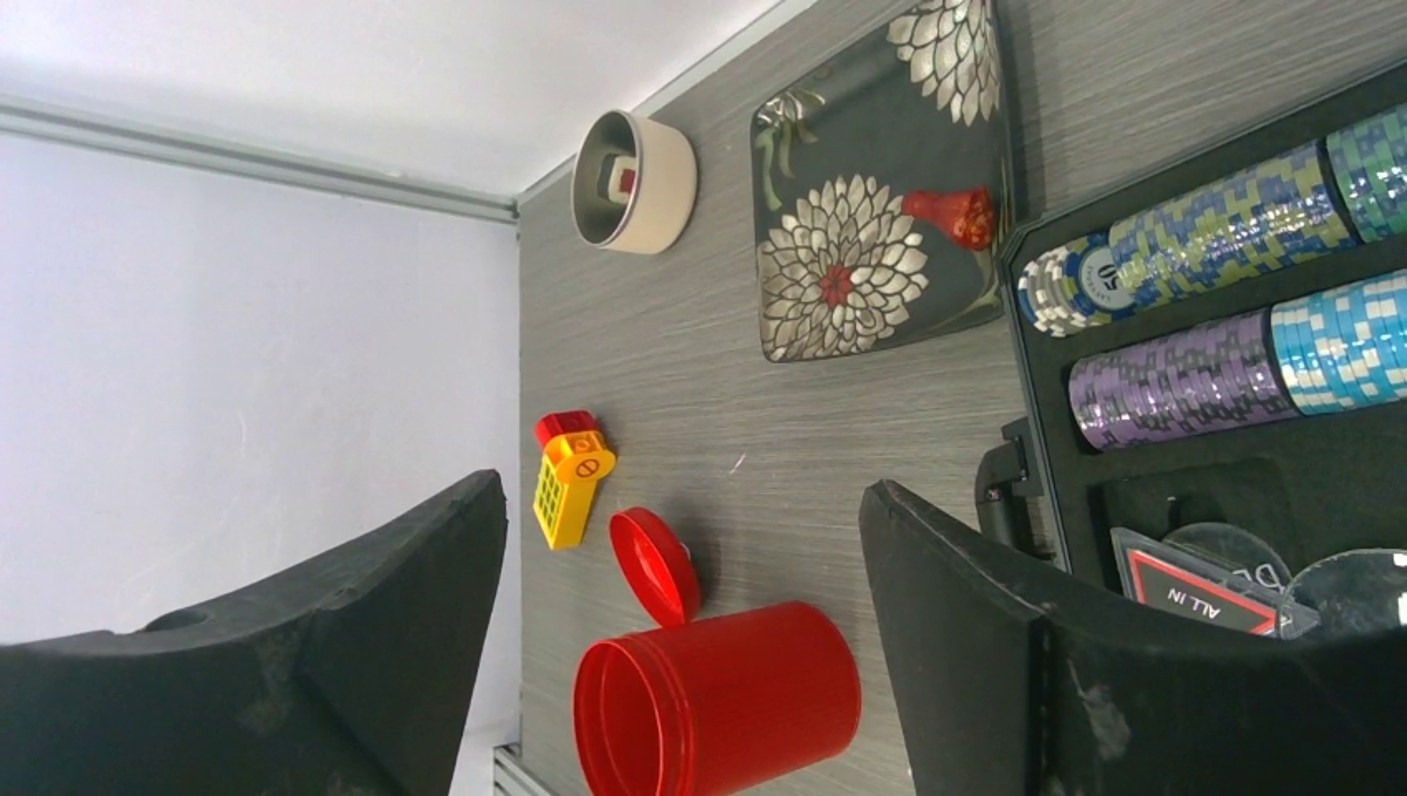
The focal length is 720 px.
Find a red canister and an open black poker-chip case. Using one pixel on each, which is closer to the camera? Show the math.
Red canister: pixel (730, 697), depth: about 40.5 cm
Open black poker-chip case: pixel (1228, 332), depth: about 24.9 cm
Depths: 24.9 < 40.5
Closer: open black poker-chip case
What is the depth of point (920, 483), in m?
0.43
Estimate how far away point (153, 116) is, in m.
0.73
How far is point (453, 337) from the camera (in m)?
0.95
